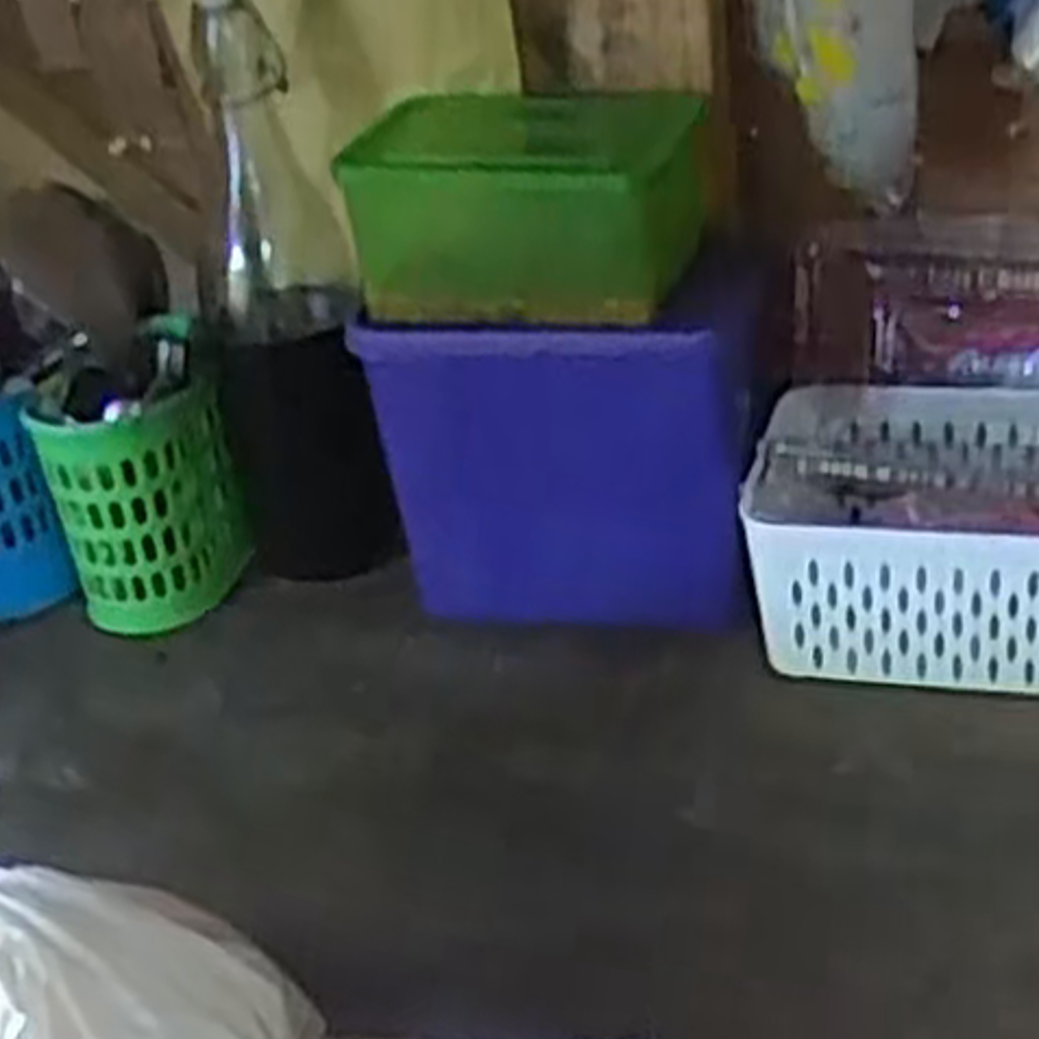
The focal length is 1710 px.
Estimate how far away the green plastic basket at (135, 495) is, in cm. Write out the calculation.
Edges: (65, 370), (156, 635)
True span ≈ 15.5 cm
Span in pixels = √((156 - 65)² + (635 - 370)²) = 280 px
Distance from the camera = focal length · true span / span in pixels = 1710 · 15.5 / 280 = 94.7 cm
